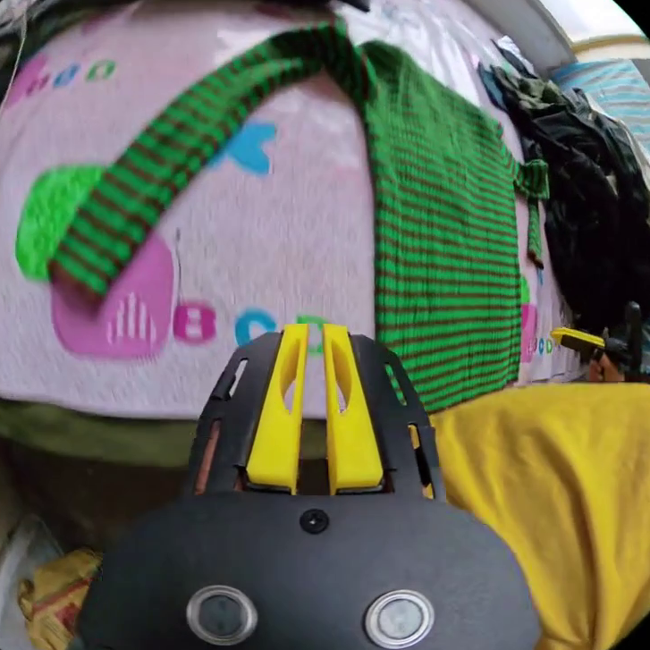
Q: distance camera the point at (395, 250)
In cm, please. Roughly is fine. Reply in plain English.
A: The distance from the camera to the point at (395, 250) is 27 centimeters.
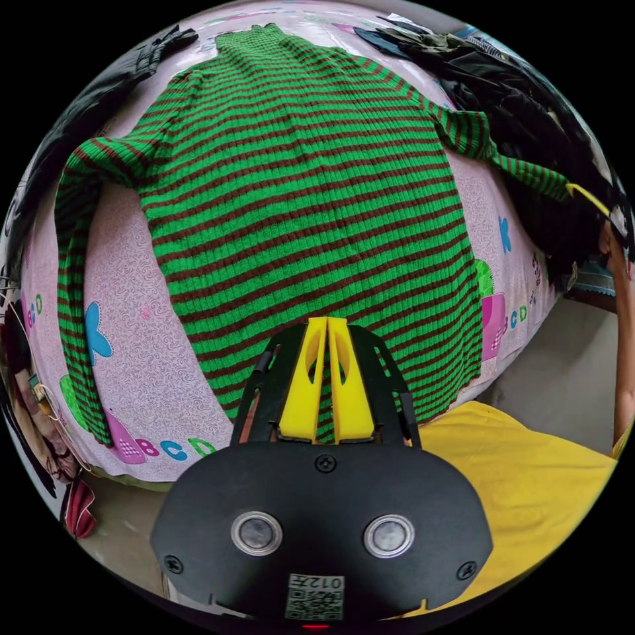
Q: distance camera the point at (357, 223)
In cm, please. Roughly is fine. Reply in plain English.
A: The distance from the camera to the point at (357, 223) is 15 centimeters.
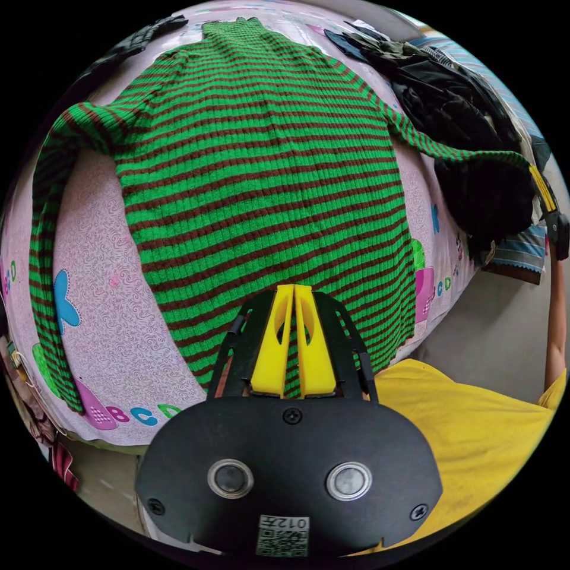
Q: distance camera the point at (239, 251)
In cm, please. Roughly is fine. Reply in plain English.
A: The distance from the camera to the point at (239, 251) is 14 centimeters.
